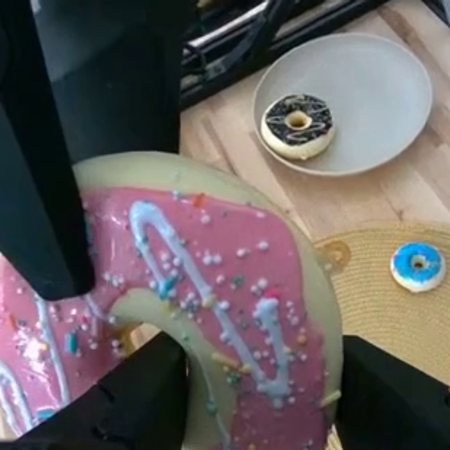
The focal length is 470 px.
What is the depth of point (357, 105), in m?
0.547
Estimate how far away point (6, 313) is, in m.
0.093
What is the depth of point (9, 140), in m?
0.075
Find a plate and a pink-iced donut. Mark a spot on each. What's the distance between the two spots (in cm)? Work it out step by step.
Plate: pixel (356, 70), depth ≈ 55.6 cm
Pink-iced donut: pixel (210, 274), depth ≈ 8.0 cm
Difference in the image plane ≈ 28.5 cm
Depth difference = 55.6 - 8.0 = 47.6 cm
Total distance = √(difference in the image plane² + depth difference²) = √(28.5² + 47.6²) = 55.5 cm
